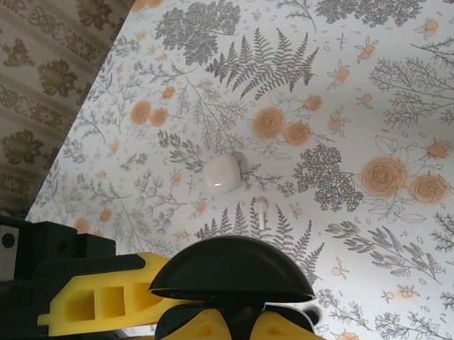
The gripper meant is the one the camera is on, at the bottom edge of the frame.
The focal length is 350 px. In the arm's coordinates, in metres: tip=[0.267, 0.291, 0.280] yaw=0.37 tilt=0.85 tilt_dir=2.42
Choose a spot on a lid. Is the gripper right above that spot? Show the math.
Lid: at (233, 267)
Spot straight below the gripper: (369, 310)
Offset right in the image ≈ 0.002 m
Offset up in the image ≈ 0.016 m
Image right, in the arm's axes = (cos(yaw), sin(yaw)) = (cos(0.37), sin(0.37)) = (0.932, 0.362)
Image up, in the arm's axes = (-sin(yaw), cos(yaw)) = (-0.362, 0.932)
Move = offset right × image right + offset up × image up = 0.002 × (0.932, 0.362) + 0.016 × (-0.362, 0.932) = (-0.004, 0.016) m
New position = tip + move = (0.267, 0.291) + (-0.004, 0.016) = (0.263, 0.307) m
Length of the move = √((-0.004)² + 0.016²) = 0.016 m
Lined up (within 0.02 m)? 0.016 < 0.02, so yes
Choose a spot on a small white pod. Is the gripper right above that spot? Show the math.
Small white pod: at (222, 172)
Spot straight below the gripper: (369, 310)
Offset right in the image ≈ -0.142 m
Offset up in the image ≈ 0.157 m
Image right, in the arm's axes = (cos(yaw), sin(yaw)) = (cos(0.37), sin(0.37)) = (0.932, 0.362)
Image up, in the arm's axes = (-sin(yaw), cos(yaw)) = (-0.362, 0.932)
Move = offset right × image right + offset up × image up = -0.142 × (0.932, 0.362) + 0.157 × (-0.362, 0.932) = (-0.189, 0.095) m
New position = tip + move = (0.267, 0.291) + (-0.189, 0.095) = (0.078, 0.386) m
Length of the move = √((-0.189)² + 0.095²) = 0.212 m
Lined up (within 0.02 m)? 0.212 ≥ 0.02, so no
